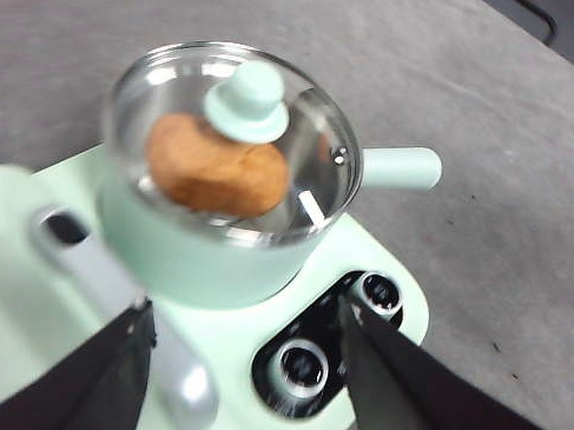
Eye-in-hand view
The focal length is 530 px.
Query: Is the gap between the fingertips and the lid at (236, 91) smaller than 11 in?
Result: Yes.
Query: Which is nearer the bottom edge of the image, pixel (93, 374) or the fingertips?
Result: Pixel (93, 374).
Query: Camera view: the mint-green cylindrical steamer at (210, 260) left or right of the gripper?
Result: Left.
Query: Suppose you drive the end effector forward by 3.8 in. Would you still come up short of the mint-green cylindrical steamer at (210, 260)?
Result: Yes.
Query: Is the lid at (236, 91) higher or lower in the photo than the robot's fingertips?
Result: Higher.
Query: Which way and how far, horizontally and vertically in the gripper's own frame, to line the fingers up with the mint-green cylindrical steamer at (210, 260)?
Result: Left: 0.8 in and down: 2.7 in.
